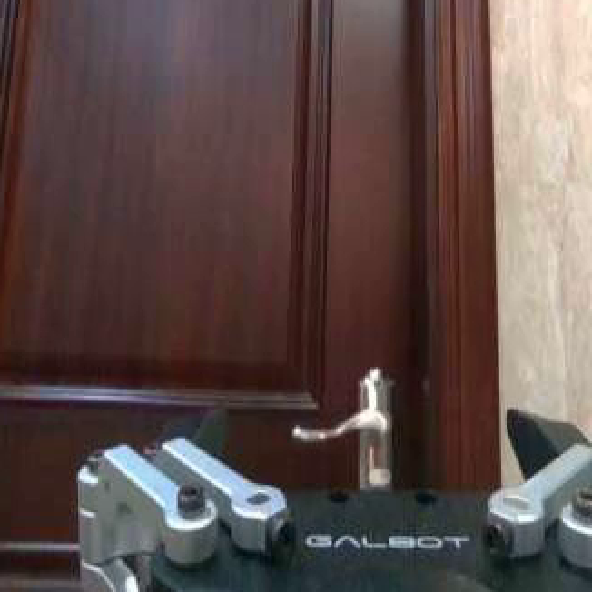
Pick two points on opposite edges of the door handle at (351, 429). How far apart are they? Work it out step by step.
True size: about 12.2 cm
Edge pixels: (293, 429), (391, 429)
Apparent size = 391 - 293 = 98 px
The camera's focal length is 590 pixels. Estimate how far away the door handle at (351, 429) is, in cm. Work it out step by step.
Depth = focal length * true size / apparent size = 590 * 12.2 / 98 = 73.4 cm
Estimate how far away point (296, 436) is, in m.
0.733
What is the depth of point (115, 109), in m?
0.793
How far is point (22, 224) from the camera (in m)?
0.758
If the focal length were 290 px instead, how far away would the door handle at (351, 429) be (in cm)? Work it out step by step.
Depth = focal length * true size / apparent size = 290 * 12.2 / 98 = 36.1 cm
